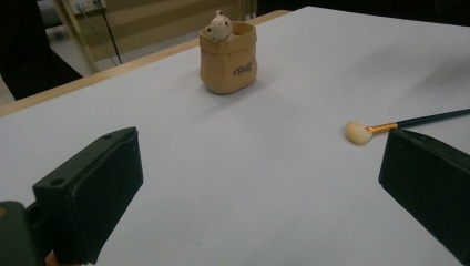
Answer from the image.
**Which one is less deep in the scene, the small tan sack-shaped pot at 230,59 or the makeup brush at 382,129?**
The makeup brush is closer to the camera.

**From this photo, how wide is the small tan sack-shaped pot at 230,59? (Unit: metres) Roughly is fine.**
Probably around 0.07 m.

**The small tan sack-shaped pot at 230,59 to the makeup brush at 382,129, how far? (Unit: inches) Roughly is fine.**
approx 8 in

